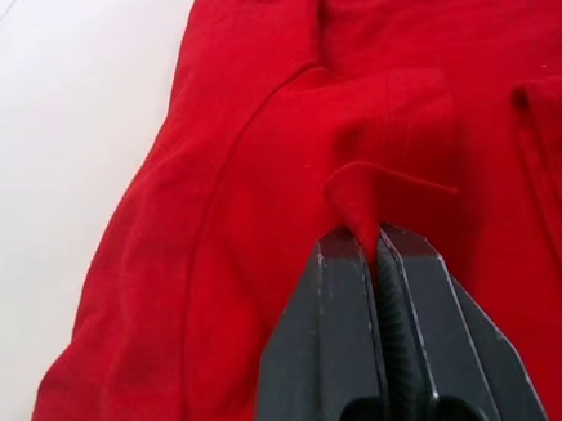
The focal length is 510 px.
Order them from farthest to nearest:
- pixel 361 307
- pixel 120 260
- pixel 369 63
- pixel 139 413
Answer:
pixel 369 63
pixel 120 260
pixel 139 413
pixel 361 307

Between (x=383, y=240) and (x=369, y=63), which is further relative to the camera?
(x=369, y=63)

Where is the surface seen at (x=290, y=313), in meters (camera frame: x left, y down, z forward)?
(-0.001, 0.014, 0.070)

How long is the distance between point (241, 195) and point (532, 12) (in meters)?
0.133

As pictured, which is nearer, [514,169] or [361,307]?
[361,307]

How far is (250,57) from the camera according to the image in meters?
0.181

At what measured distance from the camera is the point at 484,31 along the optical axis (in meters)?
0.181

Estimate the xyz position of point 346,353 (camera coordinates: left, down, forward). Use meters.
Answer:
(-0.008, 0.017, 0.061)

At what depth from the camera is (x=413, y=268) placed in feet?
0.236

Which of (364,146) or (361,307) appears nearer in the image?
(361,307)

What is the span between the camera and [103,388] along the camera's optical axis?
0.107m

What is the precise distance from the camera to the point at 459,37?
182mm

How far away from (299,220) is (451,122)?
0.158 feet

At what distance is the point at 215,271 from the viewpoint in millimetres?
122

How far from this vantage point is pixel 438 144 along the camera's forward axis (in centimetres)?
12.5

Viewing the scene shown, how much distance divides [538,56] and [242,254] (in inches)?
4.74

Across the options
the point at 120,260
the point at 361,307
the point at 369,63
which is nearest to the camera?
the point at 361,307

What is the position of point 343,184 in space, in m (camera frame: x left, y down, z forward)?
(-0.012, -0.005, 0.097)

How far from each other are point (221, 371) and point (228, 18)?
14.8 centimetres

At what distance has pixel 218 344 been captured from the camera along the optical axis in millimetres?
109

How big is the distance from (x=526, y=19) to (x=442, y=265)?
146mm

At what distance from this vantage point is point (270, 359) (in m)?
0.065

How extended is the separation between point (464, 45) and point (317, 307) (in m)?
0.146
